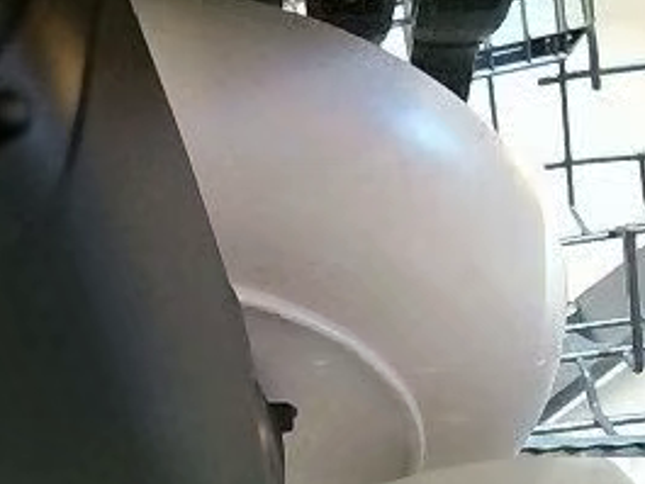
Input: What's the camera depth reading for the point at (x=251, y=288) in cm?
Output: 10.5 centimeters
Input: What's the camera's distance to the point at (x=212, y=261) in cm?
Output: 7.8 centimeters
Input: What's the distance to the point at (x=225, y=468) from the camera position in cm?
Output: 8.1 centimeters
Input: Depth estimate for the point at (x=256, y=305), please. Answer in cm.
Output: 10.5 centimeters
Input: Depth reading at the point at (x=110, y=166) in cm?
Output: 5.7 centimeters
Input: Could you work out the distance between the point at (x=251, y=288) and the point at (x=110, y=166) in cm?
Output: 5.0 centimeters
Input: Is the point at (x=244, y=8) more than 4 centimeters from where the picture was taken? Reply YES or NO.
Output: YES
